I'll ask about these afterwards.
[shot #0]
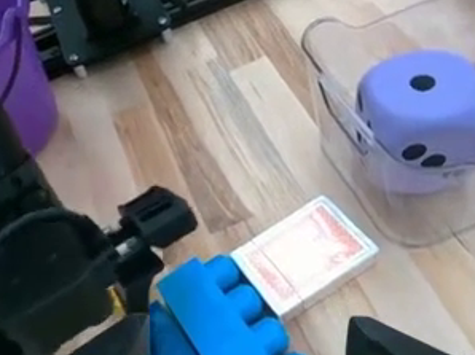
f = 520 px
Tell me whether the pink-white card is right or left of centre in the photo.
right
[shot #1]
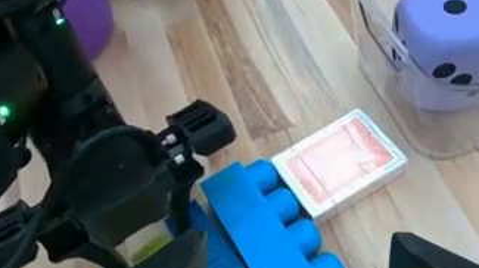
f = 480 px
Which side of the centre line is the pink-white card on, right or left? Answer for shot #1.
right
